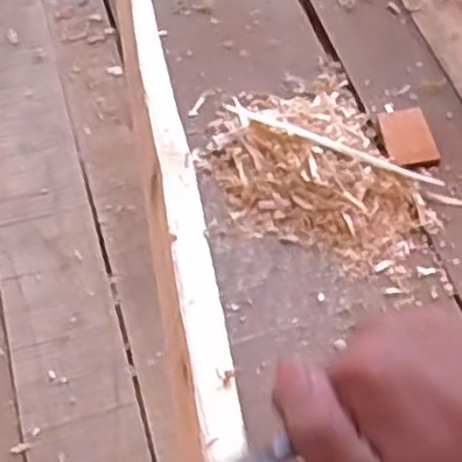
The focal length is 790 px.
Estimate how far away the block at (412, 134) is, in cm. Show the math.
Opposite edges: (378, 115), (438, 163)
True span ≈ 7.1 cm
Span in the image = √((438 - 378)² + (163 - 115)²) = 77 px
Depth = focal length · true span / span in the image = 790 · 7.1 / 77 = 72.8 cm
